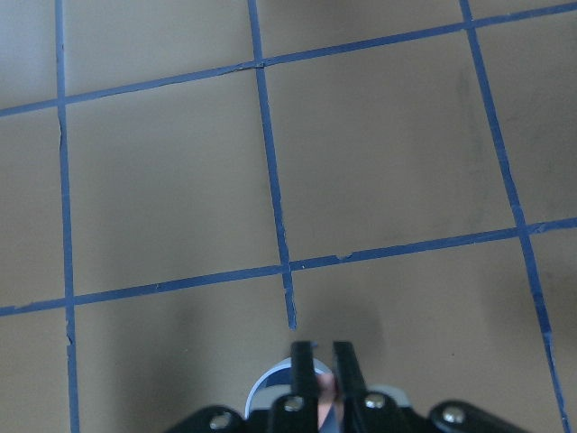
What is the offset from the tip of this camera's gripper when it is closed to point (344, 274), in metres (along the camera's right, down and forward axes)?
(0.045, 0.003, 0.276)

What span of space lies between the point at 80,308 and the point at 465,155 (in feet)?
1.47

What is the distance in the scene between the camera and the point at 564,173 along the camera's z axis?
17.03 inches

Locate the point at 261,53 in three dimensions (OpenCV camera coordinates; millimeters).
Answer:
(-34, -191, 491)

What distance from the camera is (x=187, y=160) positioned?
47.5cm

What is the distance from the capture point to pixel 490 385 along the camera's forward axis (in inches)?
15.89

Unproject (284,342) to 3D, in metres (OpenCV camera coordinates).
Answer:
(-0.006, 0.129, 0.429)

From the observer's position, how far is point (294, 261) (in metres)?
0.44

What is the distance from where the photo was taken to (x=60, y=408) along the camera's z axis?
439 millimetres

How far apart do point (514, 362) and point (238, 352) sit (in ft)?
0.89

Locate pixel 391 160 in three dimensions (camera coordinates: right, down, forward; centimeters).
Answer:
(10.9, -6.1, 45.3)

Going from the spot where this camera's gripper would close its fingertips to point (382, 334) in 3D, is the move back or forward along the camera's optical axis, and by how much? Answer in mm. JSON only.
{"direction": "forward", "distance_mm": 262}

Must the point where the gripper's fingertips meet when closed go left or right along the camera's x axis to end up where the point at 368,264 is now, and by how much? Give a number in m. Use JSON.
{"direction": "right", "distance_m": 0.069}

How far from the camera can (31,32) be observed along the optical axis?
52.7cm

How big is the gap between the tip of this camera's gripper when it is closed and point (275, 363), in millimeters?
283

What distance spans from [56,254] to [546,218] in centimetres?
52.8

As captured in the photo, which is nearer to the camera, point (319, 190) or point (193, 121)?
point (319, 190)

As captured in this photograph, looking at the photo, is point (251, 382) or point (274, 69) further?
point (274, 69)

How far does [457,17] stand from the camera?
475 millimetres

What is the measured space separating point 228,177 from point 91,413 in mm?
287

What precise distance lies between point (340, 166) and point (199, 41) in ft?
0.75

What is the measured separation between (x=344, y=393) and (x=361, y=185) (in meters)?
0.34

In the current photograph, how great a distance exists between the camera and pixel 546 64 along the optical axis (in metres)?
0.46

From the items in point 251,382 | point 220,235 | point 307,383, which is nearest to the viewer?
point 307,383

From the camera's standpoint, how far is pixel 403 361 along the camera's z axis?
0.41m

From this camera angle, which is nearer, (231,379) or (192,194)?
(231,379)

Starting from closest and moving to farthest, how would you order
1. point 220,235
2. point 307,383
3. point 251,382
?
point 307,383
point 251,382
point 220,235
